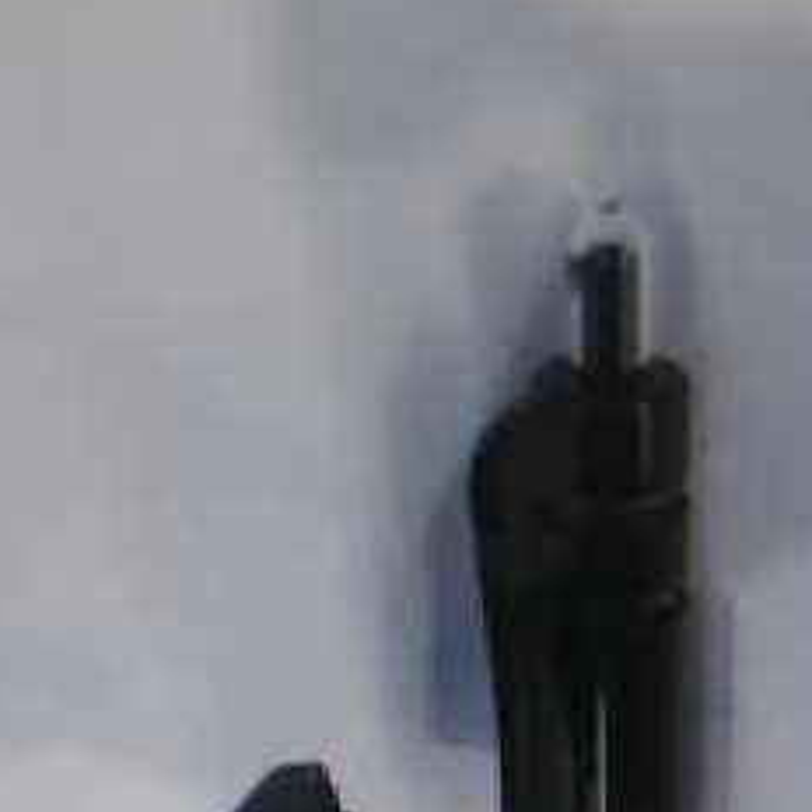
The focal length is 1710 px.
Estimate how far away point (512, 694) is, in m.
0.128
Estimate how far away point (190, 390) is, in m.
0.128
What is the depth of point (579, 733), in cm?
12.6
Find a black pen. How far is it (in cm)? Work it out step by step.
Pixel: (582, 463)
Opposite edges: (502, 798), (684, 798)
Apparent size = 684 − 502 = 182 px
Physical size ≈ 1.4 cm
Distance = focal length × physical size / apparent size = 1710 × 1.4 / 182 = 13.2 cm
